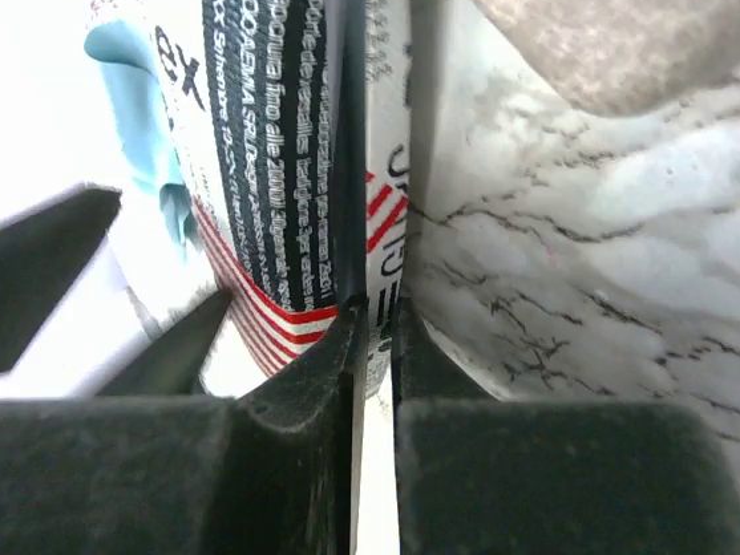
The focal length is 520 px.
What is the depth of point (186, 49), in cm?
13.0
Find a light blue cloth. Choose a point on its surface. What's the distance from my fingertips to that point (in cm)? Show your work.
Where the fingertips would meet: at (386, 308), depth ≈ 14.9 cm
Light blue cloth: at (120, 49), depth ≈ 22.6 cm
Ahead = object depth − fingertip depth = 22.6 − 14.9 = 7.7 cm
Right of the fingertips ≈ -12.0 cm
Down from the fingertips ≈ -10.3 cm
Straight-line distance = √(ahead² + right² + down²) = √(7.7² + (-12.0)² + (-10.3)²) = 17.6 cm
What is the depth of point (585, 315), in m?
0.10
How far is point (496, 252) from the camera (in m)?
0.12
